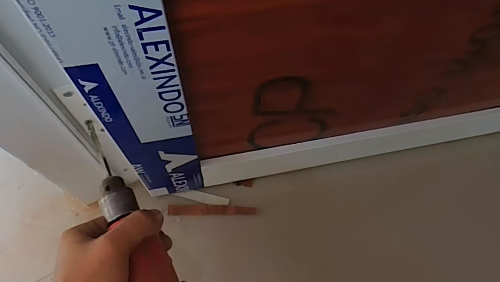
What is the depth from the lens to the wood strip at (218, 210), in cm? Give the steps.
Edge pixels: (167, 210), (257, 209)
Real size across the line of sight ≈ 14.0 cm
Size in the image = √((257 - 167)² + (210 - 209)²) = 90 px
Focal length ≈ 340 px
Distance from the camera = focal length · real size / size in the image = 340 · 14.0 / 90 = 52.9 cm
